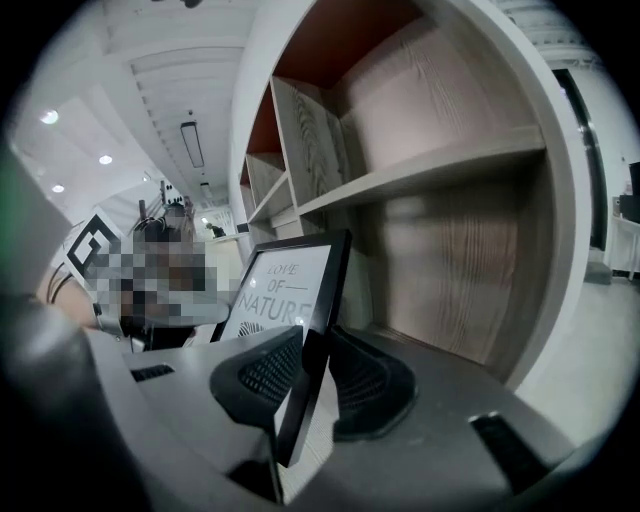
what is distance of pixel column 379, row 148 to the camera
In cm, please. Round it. 21
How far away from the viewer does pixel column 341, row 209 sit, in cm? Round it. 26
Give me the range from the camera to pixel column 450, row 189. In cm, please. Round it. 15
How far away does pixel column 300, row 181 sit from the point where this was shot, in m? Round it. 0.22
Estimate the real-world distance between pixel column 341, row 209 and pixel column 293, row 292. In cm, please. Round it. 18
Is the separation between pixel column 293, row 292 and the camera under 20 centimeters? Yes
